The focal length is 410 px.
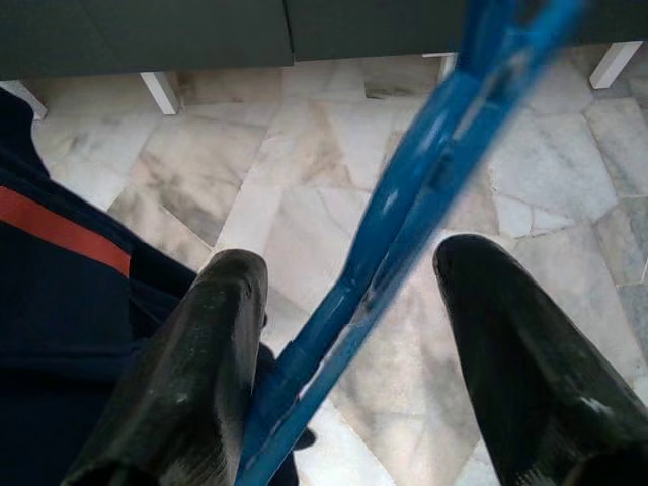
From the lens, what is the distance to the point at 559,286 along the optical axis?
0.84 m

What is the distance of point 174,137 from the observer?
1.08m

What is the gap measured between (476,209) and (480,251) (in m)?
0.89

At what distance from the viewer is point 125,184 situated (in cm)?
103.5

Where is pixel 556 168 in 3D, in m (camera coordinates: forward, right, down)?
(0.949, 0.521, -0.169)

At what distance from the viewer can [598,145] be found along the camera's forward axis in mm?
964

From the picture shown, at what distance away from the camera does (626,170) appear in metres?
0.93

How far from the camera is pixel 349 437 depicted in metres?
0.75

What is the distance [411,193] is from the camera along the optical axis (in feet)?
0.29

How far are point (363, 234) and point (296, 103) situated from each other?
1.07m

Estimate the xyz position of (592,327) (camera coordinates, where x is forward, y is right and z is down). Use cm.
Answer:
(80.2, 51.2, 16.7)

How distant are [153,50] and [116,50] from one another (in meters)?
0.08

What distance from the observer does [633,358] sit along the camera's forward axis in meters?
0.77

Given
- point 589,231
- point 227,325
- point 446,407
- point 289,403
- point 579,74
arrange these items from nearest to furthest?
1. point 227,325
2. point 289,403
3. point 446,407
4. point 589,231
5. point 579,74

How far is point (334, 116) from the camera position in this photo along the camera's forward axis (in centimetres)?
107.0

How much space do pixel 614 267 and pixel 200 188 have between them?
934mm

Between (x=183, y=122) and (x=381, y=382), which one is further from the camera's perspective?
(x=183, y=122)

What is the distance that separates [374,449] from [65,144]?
108.6 centimetres

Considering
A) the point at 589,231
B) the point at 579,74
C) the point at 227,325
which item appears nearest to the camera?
the point at 227,325

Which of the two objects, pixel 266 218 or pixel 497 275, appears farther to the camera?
pixel 266 218

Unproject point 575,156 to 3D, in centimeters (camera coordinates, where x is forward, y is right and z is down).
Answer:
(95.8, 57.1, -20.0)

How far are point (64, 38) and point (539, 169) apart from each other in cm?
107.1

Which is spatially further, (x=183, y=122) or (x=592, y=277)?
(x=183, y=122)
